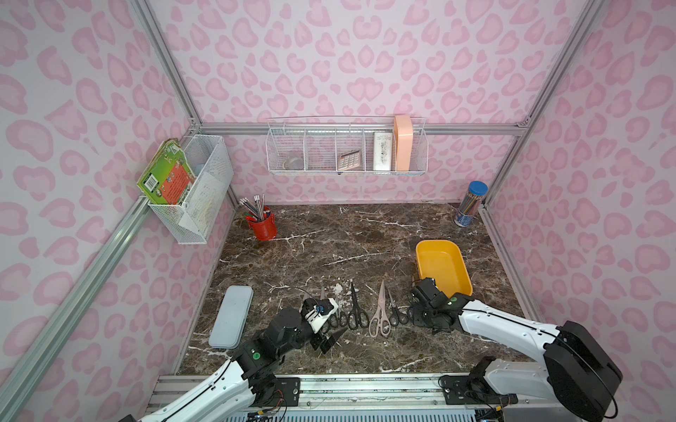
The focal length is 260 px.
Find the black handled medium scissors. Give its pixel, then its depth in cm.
(396, 317), 89.2 cm
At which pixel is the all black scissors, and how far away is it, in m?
(358, 317), 0.892 m
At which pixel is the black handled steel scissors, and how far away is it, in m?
(323, 301), 0.654 m
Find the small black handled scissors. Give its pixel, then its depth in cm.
(337, 319), 89.0 cm
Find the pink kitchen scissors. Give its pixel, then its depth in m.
(380, 321), 0.874 m
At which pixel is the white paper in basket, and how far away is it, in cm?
(204, 193), 86.6 cm
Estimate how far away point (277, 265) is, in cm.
102.7
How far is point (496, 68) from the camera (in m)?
0.842
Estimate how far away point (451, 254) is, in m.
1.021
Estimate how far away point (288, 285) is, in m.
0.972
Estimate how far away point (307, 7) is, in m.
0.726
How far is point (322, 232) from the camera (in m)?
1.126
